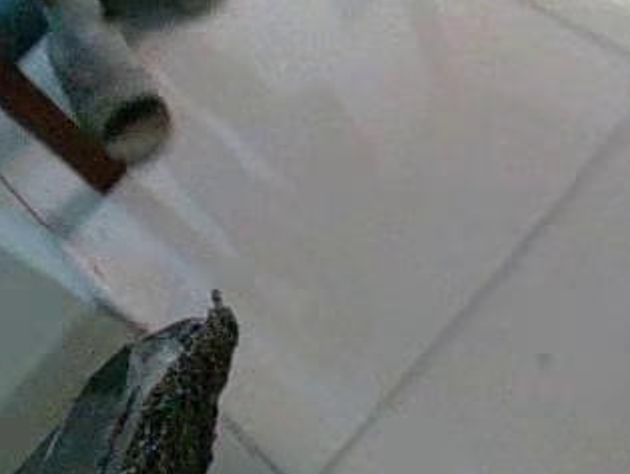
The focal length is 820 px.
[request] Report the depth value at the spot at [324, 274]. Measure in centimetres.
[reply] Approximately 84.9 cm
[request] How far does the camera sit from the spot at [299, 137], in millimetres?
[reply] Approximately 943 mm
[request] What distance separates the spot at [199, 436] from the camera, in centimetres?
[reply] Approximately 10.3 cm
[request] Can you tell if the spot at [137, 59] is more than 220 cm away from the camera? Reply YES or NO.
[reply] NO
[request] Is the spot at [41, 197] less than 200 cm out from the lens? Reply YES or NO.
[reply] YES
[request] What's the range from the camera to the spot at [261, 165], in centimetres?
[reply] Approximately 94.3 cm
